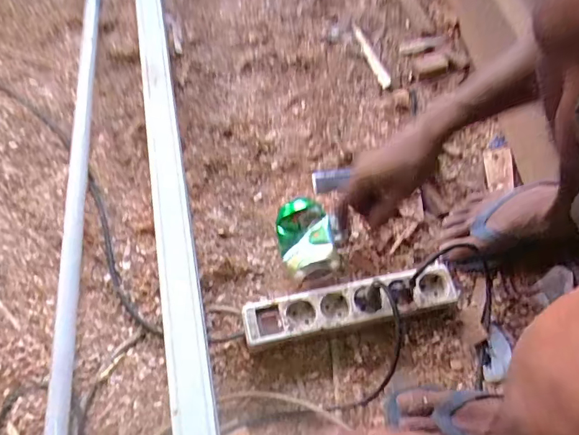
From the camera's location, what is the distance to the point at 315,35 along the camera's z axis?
88.1cm

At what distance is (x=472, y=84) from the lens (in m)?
0.46

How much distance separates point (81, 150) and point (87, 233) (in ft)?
0.53

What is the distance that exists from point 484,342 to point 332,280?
21.1 cm

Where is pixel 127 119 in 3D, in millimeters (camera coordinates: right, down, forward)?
(-276, -168, 791)

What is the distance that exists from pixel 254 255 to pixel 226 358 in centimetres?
14.8

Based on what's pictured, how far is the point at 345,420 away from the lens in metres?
0.56

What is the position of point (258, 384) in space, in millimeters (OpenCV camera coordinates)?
(-39, 207, 576)

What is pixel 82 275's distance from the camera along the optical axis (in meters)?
0.65

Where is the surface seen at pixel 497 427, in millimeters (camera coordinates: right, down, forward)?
(225, 227, 502)

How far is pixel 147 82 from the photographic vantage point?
0.78 metres

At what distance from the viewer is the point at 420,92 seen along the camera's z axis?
2.644 feet

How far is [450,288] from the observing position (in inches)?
24.22

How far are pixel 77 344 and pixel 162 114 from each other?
1.156 feet

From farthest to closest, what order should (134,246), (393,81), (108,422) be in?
(393,81) → (134,246) → (108,422)

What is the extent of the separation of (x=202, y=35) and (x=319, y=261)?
552mm

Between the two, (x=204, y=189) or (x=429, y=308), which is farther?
(x=204, y=189)

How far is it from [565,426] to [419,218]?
49.9cm

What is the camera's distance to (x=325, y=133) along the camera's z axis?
30.11 inches

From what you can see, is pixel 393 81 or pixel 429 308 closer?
pixel 429 308

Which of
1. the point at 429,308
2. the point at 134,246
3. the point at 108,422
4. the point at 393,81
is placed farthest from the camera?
the point at 393,81

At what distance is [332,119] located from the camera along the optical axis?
772mm

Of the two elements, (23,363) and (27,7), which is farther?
(27,7)
